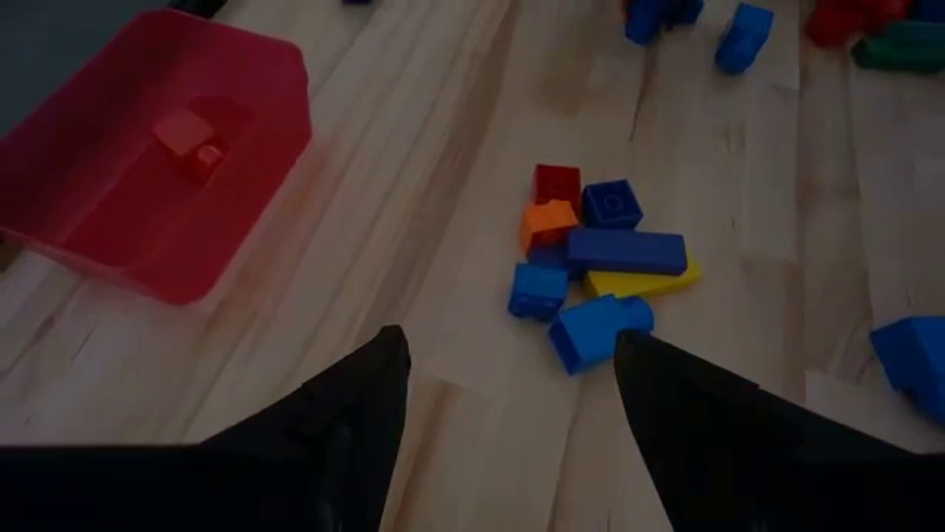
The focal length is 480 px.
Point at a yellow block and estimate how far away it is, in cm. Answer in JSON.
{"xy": [617, 282], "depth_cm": 31.0}
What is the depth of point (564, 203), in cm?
31.8
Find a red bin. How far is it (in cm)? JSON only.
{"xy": [149, 157], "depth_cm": 35.1}
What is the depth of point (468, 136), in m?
0.382
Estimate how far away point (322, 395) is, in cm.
7.1
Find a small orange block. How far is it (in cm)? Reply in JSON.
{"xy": [550, 219], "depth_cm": 31.2}
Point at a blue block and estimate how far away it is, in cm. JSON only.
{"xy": [612, 250], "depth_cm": 30.7}
